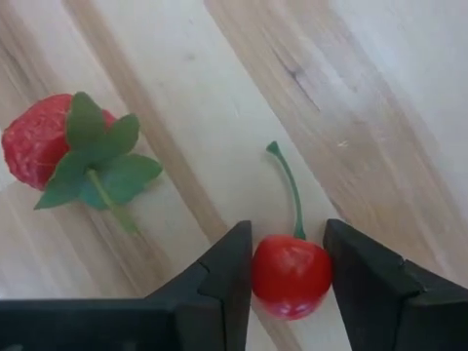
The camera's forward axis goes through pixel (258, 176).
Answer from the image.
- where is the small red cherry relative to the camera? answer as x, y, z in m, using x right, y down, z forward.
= 0.008, 0.028, 0.088
